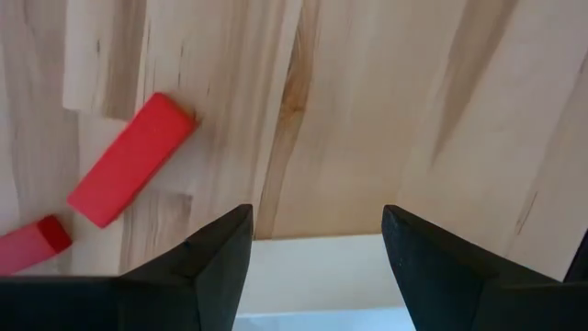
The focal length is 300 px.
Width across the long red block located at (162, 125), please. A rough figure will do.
3 cm.
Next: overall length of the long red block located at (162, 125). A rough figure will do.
9 cm.
